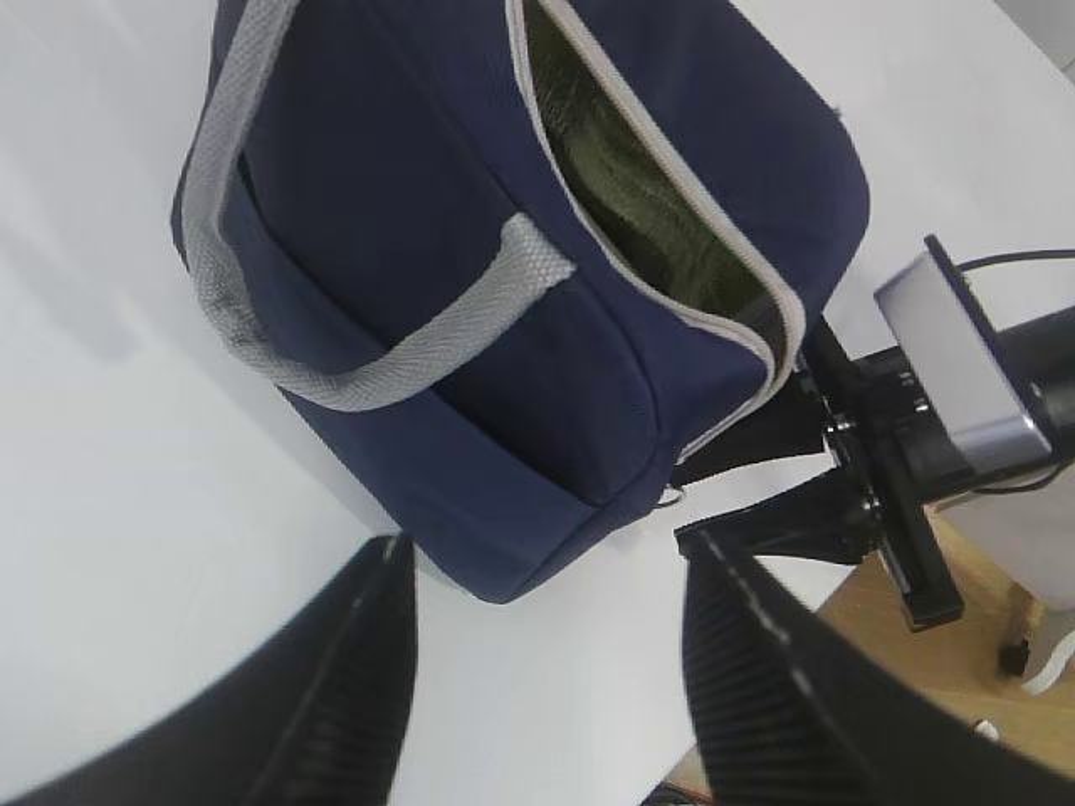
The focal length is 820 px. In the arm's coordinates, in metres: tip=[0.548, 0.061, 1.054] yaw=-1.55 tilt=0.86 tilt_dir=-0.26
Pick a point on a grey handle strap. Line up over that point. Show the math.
Grey handle strap: pixel (528, 267)
Going straight down, the gripper lands at: (346, 706)
Error right in the image ~ 0.007 m
Error up in the image ~ 0.082 m
Image right, in the arm's axes = (cos(yaw), sin(yaw)) = (cos(-1.55), sin(-1.55)) = (0.021, -1.000)
Image up, in the arm's axes = (-sin(yaw), cos(yaw)) = (1.000, 0.021)
Move = error right * image right + error up * image up = 0.007 * (0.021, -1.000) + 0.082 * (1.000, 0.021) = (0.082, -0.005) m
Goal = tip + move = (0.548, 0.061) + (0.082, -0.005) = (0.630, 0.056) m
Length of the move = sqrt(0.082**2 + (-0.005)**2) = 0.082 m
Lined up before moving (within 0.02 m)? 0.082 >= 0.02, so no
